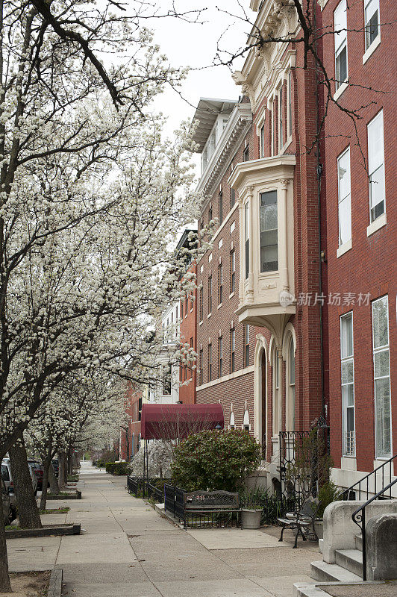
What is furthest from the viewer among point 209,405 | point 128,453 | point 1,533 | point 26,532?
point 128,453

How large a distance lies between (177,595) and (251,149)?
1924 centimetres

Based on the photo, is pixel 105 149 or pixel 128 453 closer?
pixel 105 149

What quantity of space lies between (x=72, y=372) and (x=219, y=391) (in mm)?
17984

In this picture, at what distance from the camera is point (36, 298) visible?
42.3 feet

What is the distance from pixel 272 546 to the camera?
13539mm

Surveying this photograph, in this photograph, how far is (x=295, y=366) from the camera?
18.6 meters

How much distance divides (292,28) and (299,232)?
5.90 meters

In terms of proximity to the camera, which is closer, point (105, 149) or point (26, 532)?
point (105, 149)

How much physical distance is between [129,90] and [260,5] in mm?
13151

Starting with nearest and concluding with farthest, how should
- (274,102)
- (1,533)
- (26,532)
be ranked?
(1,533) → (26,532) → (274,102)

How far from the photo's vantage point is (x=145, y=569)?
1139 cm

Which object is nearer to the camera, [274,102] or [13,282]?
[13,282]

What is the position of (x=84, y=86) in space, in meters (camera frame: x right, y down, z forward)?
(-1.75, -3.26, 10.84)

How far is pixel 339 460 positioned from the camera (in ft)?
50.1

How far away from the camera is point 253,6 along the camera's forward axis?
22797 mm

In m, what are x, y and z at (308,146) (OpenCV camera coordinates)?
(2.80, -3.87, 17.91)

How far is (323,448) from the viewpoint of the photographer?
1670cm

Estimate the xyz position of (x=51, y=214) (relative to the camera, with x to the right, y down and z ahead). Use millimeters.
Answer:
(-2527, -1447, 12125)

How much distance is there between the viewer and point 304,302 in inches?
722

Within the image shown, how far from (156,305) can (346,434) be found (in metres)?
5.11

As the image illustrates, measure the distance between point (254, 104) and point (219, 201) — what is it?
7890 mm

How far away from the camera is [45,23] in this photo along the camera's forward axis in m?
6.33
